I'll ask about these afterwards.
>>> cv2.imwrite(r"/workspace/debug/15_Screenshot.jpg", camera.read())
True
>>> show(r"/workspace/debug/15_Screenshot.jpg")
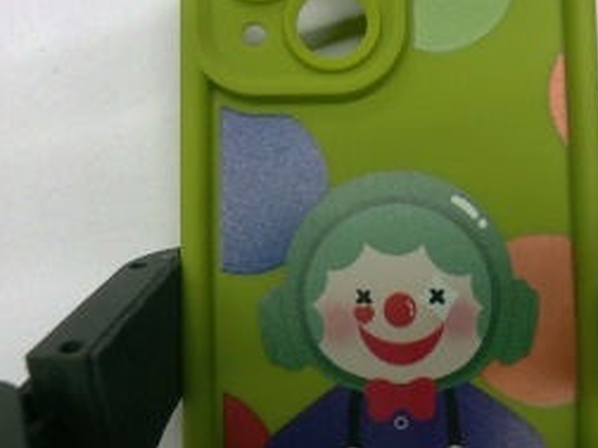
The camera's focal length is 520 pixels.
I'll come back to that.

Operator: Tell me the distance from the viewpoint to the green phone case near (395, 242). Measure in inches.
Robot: It's roughly 3.2 inches from the lens.
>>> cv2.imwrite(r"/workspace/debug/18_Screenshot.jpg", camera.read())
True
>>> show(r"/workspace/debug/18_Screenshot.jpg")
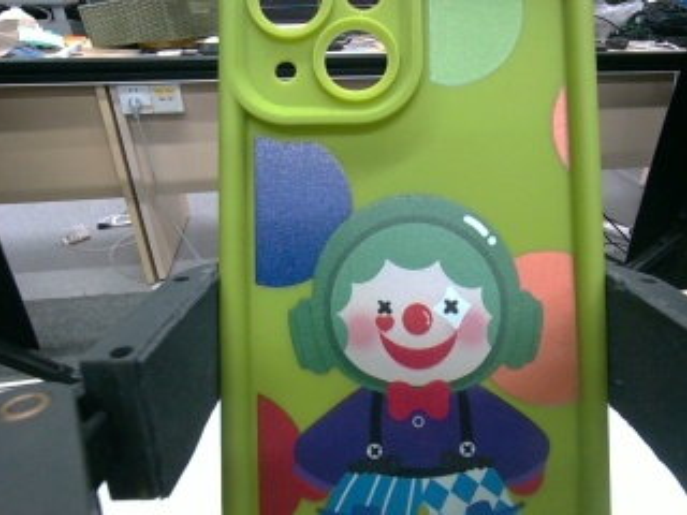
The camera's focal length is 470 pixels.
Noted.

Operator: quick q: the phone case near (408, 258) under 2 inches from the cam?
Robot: no
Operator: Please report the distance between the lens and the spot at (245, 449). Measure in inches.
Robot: Around 3.2 inches.
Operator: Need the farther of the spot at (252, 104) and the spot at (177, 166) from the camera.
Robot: the spot at (177, 166)
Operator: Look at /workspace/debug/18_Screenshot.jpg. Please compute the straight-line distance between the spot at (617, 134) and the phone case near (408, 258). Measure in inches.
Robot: It's about 78.8 inches.
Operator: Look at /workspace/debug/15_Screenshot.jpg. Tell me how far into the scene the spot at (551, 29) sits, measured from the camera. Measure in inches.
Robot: About 3.2 inches.
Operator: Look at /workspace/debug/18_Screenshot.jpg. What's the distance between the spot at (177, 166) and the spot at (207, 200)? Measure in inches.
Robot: Somewhere around 34.7 inches.
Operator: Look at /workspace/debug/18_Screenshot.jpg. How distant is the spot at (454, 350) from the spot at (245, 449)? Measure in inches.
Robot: I get 1.6 inches.
